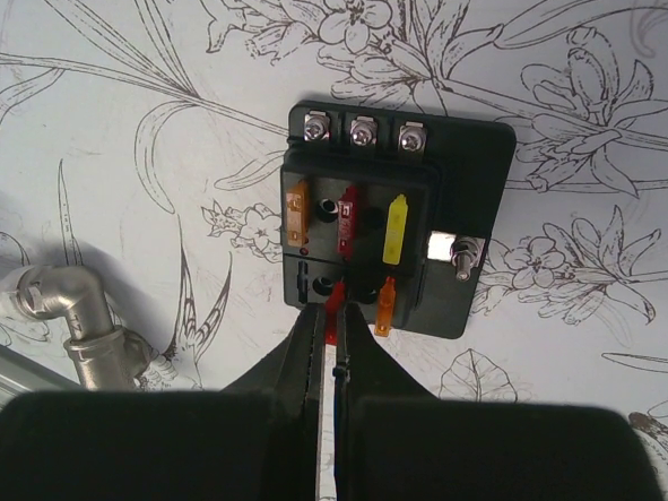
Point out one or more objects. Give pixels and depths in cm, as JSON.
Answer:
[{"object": "floral table", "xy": [107, 53], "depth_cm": 15.3}, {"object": "black fuse box", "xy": [367, 210], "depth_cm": 13.9}]

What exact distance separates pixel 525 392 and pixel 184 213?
162 millimetres

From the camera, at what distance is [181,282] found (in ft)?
0.665

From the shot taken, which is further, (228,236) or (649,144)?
(228,236)

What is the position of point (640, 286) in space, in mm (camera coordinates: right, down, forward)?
(105, 12, 150)

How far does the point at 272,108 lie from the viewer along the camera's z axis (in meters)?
0.148

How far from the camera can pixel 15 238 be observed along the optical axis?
0.706ft

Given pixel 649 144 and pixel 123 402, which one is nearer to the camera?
pixel 123 402

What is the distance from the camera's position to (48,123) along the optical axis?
0.572ft

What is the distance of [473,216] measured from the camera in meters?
0.145

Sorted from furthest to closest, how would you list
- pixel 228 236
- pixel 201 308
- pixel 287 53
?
pixel 201 308, pixel 228 236, pixel 287 53

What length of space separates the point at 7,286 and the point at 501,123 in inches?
8.54

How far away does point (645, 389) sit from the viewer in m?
0.172

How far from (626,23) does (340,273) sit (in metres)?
0.106

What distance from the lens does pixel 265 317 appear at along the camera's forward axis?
0.201 m

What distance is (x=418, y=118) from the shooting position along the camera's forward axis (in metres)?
0.133

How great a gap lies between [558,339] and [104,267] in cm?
20.2

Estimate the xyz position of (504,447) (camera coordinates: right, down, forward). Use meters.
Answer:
(0.012, 0.014, 0.032)
